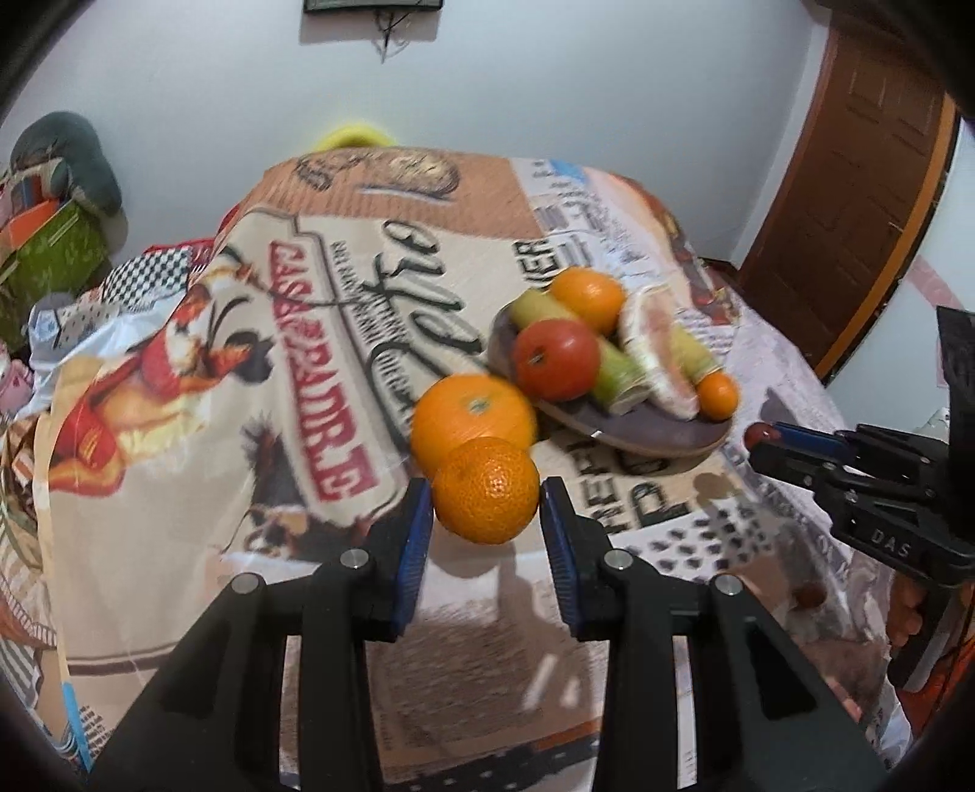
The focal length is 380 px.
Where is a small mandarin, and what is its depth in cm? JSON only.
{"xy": [486, 491], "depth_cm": 11.1}
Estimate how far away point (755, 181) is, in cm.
143.9
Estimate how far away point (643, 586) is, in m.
0.06
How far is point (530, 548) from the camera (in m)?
0.18
